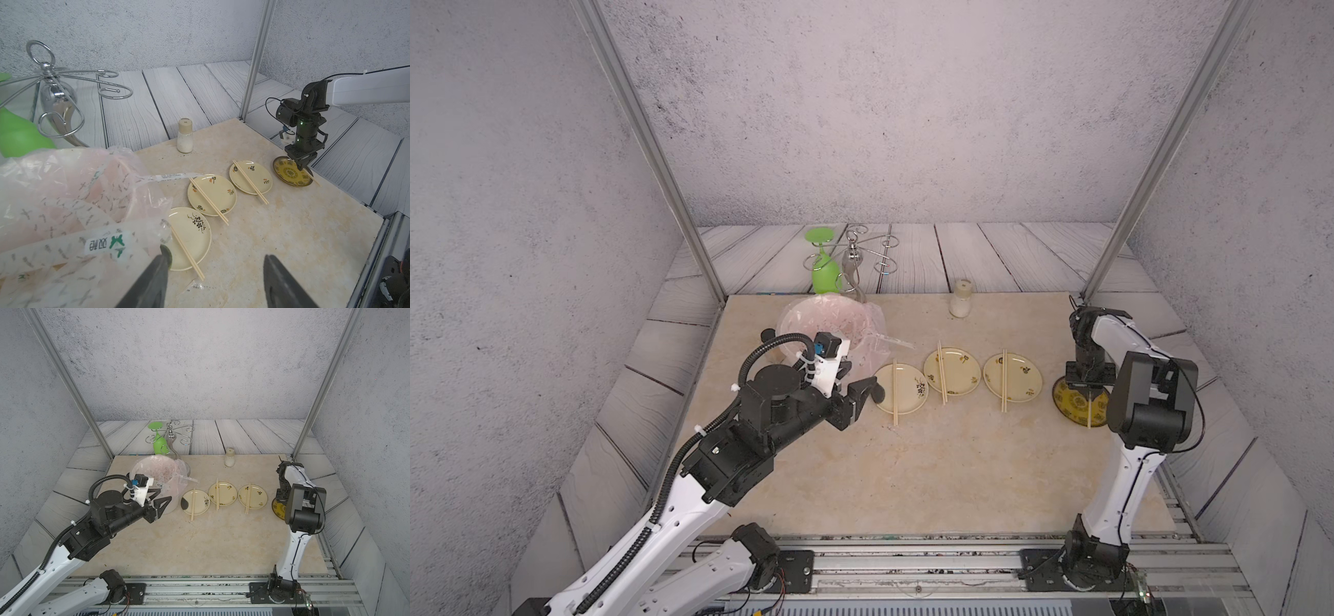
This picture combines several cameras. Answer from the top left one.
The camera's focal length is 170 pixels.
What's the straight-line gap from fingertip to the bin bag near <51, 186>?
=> It's 0.255m.
